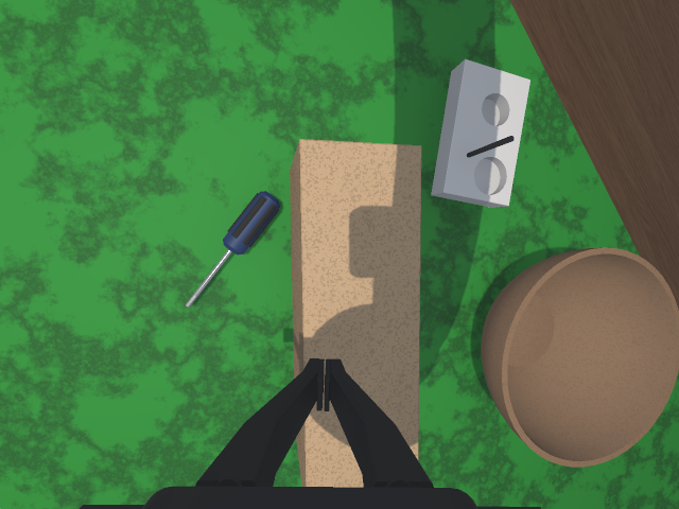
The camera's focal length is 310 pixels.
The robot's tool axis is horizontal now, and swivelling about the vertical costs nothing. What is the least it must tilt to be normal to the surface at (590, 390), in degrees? 33
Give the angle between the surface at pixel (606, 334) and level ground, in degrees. 53
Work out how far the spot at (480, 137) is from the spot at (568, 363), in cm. 23.3
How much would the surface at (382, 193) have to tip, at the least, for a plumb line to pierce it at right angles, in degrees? 0
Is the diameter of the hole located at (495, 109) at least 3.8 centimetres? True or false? false
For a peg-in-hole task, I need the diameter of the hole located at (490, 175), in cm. 3.2
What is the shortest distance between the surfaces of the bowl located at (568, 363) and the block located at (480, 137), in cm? 5.4
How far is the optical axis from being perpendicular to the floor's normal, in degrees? 77
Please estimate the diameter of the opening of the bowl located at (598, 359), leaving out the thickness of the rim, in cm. 16.0
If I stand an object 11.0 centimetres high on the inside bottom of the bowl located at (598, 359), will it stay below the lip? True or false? false
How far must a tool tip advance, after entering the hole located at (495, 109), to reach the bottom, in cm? 1.2
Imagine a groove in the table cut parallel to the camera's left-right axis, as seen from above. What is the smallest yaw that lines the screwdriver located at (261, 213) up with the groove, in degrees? 52
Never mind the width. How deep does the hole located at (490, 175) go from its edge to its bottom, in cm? 0.8
